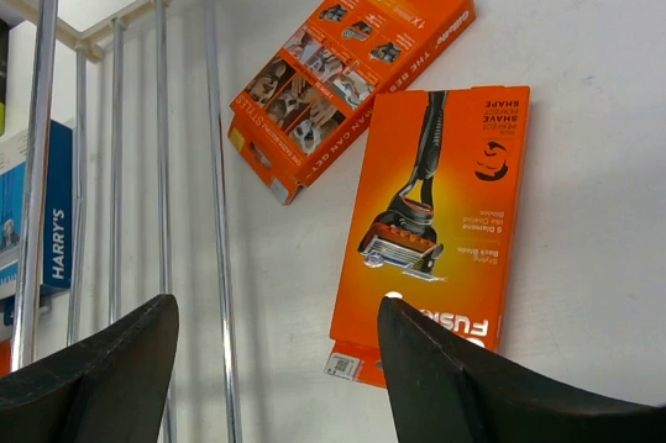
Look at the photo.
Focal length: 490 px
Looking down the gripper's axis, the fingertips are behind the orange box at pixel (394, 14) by 264 millimetres.
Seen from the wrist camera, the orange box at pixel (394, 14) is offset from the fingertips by 87 millimetres right.
